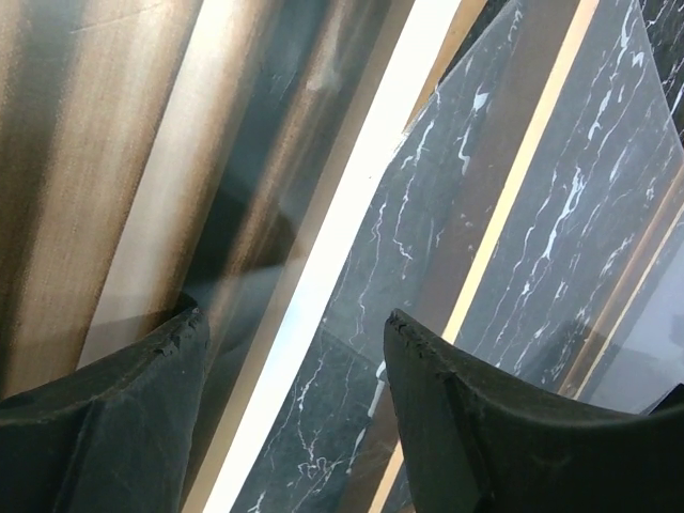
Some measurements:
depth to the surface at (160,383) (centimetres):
9.8
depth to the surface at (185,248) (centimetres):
13.0
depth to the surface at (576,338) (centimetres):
48.1
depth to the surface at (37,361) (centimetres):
11.4
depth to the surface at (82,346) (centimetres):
12.0
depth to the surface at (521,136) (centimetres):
23.5
